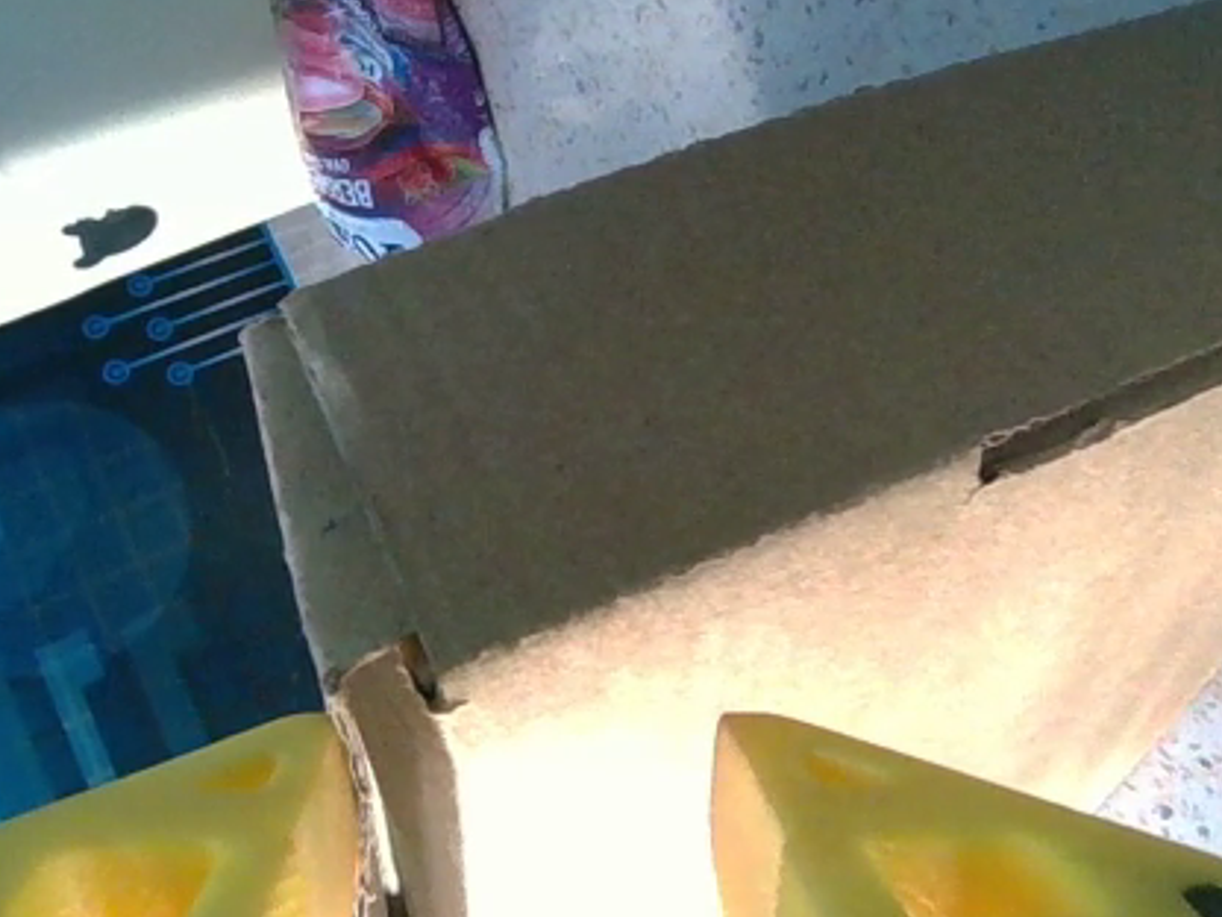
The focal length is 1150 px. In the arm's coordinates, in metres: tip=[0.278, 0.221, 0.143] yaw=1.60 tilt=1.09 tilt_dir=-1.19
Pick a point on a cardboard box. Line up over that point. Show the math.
Cardboard box: pixel (917, 415)
Where the gripper would land: (600, 740)
Error right in the picture ~ -0.002 m
Error up in the picture ~ 0.020 m
Picture right, in the arm's axes = (cos(yaw), sin(yaw)) = (cos(1.60), sin(1.60)) = (-0.029, 1.000)
Picture up, in the arm's axes = (-sin(yaw), cos(yaw)) = (-1.000, -0.029)
Move = error right * picture right + error up * picture up = -0.002 * (-0.029, 1.000) + 0.020 * (-1.000, -0.029) = (-0.020, -0.003) m
Target = tip + move = (0.278, 0.221) + (-0.020, -0.003) = (0.258, 0.218) m
Distance to move = sqrt((-0.020)**2 + (-0.003)**2) = 0.02022 m
Already lined up (within 0.02 m)? 0.02022 >= 0.02, so no
